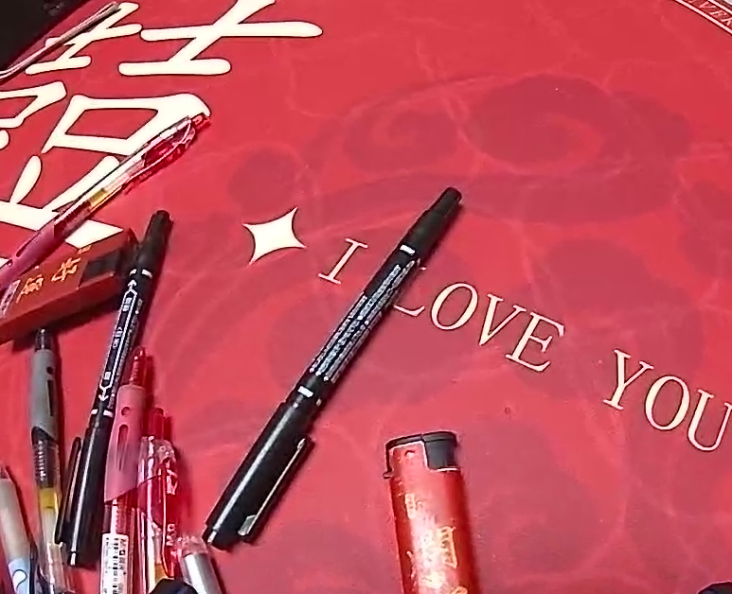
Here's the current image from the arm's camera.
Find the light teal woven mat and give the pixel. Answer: Not visible.
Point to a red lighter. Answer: 443,585
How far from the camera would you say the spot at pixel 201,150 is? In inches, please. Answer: 10.2 in.
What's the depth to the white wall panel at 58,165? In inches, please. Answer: No white wall panel in this image.
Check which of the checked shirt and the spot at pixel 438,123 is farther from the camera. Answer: Can't see any checked shirt.
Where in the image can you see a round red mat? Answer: 628,168
